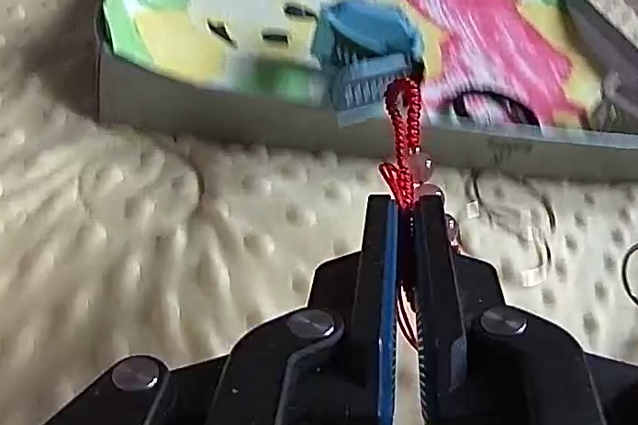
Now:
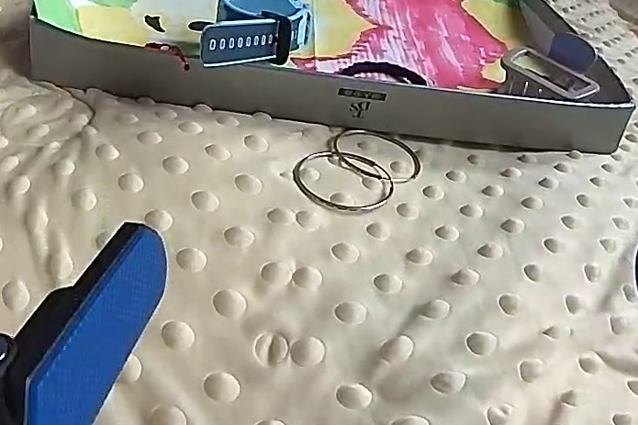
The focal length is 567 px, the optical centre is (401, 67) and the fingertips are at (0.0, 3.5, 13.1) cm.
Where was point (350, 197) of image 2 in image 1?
[517, 263]
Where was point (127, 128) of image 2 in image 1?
[263, 201]
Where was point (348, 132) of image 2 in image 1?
[479, 177]
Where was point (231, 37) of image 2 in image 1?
[365, 82]
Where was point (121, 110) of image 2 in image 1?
[239, 169]
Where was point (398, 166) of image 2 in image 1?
[537, 216]
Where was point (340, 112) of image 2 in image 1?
[474, 157]
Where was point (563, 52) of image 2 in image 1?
out of view
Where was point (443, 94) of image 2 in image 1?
[578, 140]
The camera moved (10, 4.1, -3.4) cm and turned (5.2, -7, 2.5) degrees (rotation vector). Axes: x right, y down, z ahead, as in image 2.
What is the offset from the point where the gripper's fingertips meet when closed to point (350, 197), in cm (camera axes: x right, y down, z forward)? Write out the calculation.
Same point in image 1: (517, 263)
Lens distortion: noticeable, but triangulation still works here
Without the rotation = (517, 263) rotated by (-5.2, 7, -2.5) degrees = (608, 324)
Parallax in x = 608 − 350 = 258 px
Pixels from centre = 608 − 401 = 207 px
Depth = (focal length × move right − pixels from centre × move ahead) ÷ parallax = (567 × 10 − 207 × (-3.4)) ÷ 258 = (5670 − (-703.8)) ÷ 258 = 6373.8 ÷ 258 = 24.7 cm
Right of the camera ≈ -2.3 cm
Down from the camera ≈ 5.8 cm
From the fingertips = (right, down, depth) − fingertips = (-2.3, 5.8, 24.7) − (0.0, 3.5, 13.1) = (-2.3, 2.3, 11.6) cm
Between the fingers? no
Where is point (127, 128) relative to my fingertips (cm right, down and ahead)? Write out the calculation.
Same point in image 1: (263, 201)
Lens distortion: too large to triangulate
Depth by eye ≈ 23.4 cm
Right of the camera ≈ -12.4 cm
Down from the camera ≈ 2.8 cm
From the fingertips = (right, down, depth) − fingertips = (-12.4, 2.8, 23.4) − (0.0, 3.5, 13.1) = (-12.4, -0.7, 10.3) cm
Between the fingers? no
